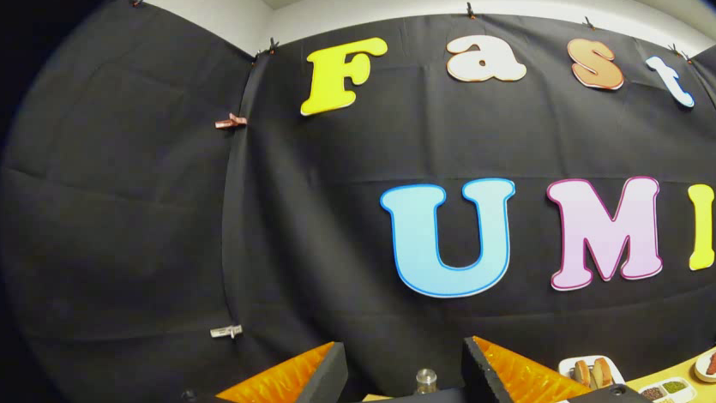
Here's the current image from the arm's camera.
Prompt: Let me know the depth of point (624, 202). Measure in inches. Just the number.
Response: 17.5

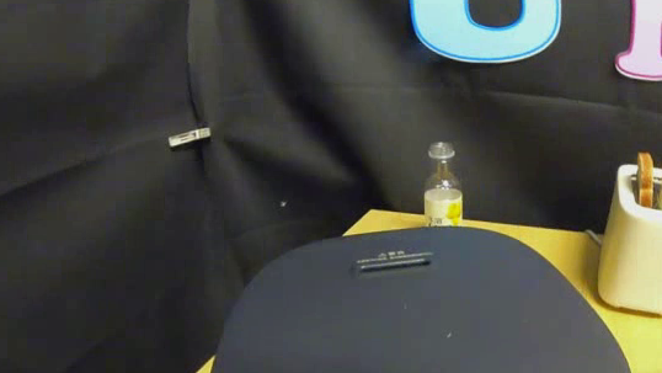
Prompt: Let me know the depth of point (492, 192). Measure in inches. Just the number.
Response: 29.1

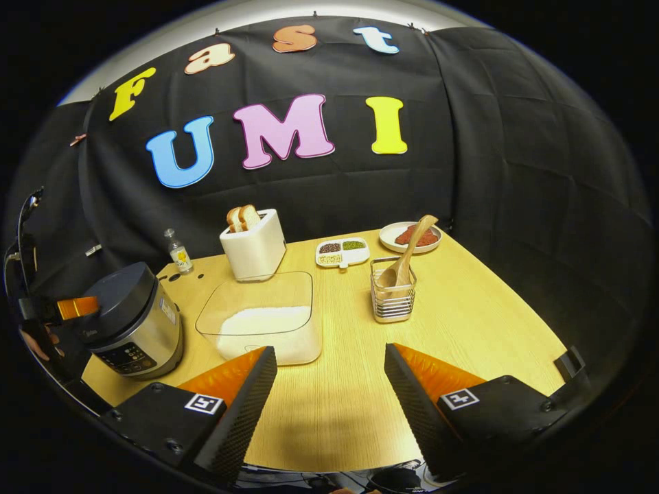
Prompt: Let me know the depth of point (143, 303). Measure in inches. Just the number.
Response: 10.8

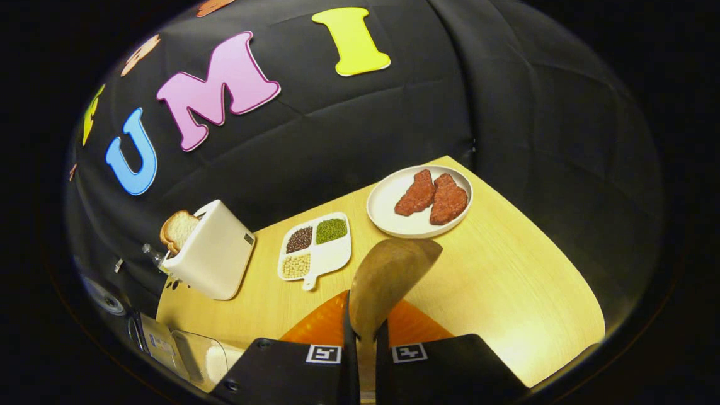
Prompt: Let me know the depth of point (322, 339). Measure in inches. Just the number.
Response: 2.9

